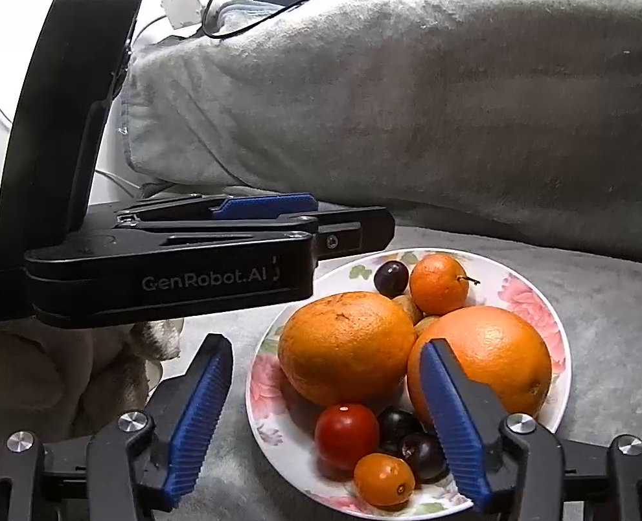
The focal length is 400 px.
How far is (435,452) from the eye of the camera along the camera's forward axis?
157 millimetres

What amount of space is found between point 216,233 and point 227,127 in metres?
0.337

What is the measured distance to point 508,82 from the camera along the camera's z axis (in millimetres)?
223

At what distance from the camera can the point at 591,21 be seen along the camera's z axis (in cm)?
16.8

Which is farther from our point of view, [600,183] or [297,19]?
[297,19]

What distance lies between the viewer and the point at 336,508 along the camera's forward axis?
15.0 centimetres

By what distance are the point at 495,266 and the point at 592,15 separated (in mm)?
177

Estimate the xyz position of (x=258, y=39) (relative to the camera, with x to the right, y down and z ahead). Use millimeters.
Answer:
(-56, -197, 315)

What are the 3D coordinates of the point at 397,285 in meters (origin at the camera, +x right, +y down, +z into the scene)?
(0.049, 0.016, 0.252)

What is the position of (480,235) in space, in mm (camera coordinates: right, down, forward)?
(134, -20, 317)

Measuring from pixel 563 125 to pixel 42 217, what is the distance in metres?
0.283

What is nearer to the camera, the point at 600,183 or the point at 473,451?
the point at 473,451

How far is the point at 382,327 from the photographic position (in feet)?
0.617

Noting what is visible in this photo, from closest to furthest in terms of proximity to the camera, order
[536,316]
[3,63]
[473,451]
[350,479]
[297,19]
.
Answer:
[473,451], [350,479], [536,316], [297,19], [3,63]

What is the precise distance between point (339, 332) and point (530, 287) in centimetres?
12.2

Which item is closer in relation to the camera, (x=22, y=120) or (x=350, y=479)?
(x=22, y=120)

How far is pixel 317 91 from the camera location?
31.0 centimetres

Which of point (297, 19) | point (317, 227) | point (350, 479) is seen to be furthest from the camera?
point (297, 19)

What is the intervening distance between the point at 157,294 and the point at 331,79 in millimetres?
257

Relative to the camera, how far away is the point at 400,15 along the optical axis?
0.238m

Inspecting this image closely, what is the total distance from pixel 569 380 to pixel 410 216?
21.9 cm

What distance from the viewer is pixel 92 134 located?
98mm

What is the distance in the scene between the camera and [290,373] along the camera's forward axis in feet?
0.655
